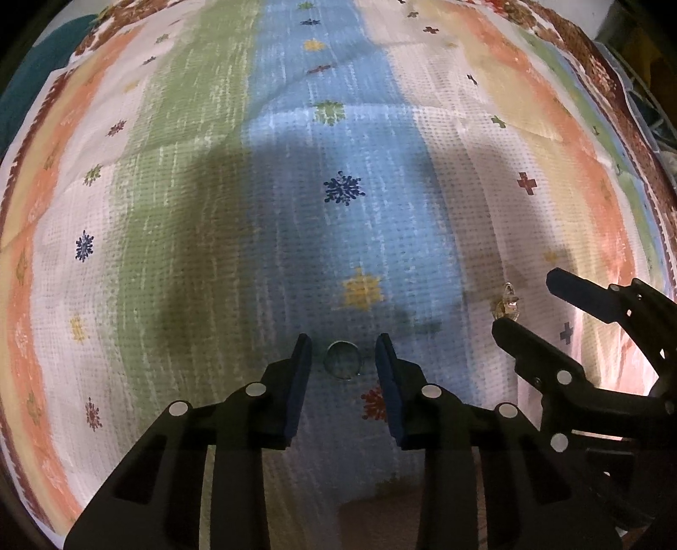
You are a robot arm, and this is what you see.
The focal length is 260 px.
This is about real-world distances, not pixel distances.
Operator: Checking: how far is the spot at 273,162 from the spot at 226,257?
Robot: 62 mm.
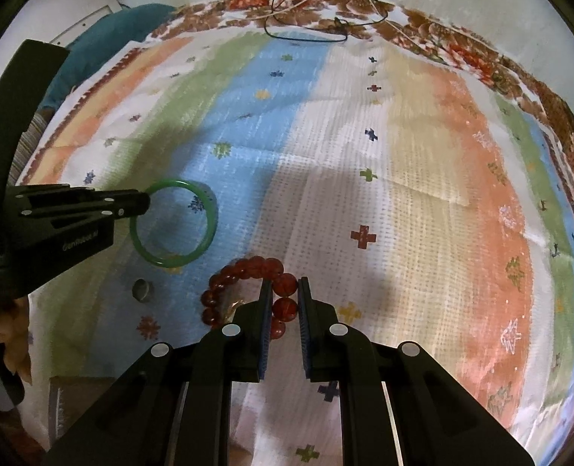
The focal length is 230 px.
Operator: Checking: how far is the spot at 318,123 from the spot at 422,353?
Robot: 227 mm.
